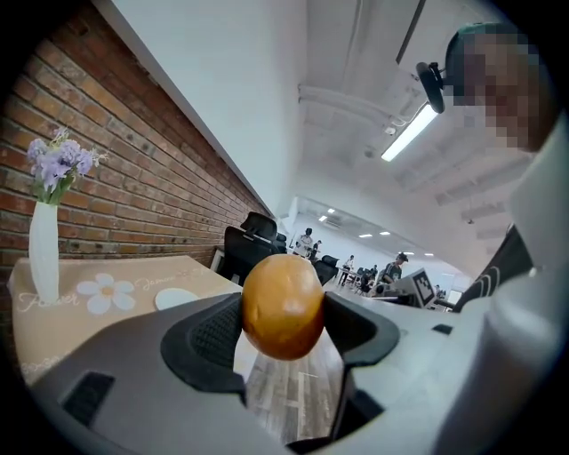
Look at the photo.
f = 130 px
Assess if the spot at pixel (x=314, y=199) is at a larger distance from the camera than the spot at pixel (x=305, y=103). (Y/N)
Y
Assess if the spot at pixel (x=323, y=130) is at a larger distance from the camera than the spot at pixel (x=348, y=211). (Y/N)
N
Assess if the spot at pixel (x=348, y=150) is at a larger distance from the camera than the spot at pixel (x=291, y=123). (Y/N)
Y
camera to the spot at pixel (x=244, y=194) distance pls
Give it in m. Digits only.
1.46
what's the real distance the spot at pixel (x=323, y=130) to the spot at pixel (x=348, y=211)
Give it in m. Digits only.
1.80
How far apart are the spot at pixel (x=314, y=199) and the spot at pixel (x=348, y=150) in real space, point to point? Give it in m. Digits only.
1.29
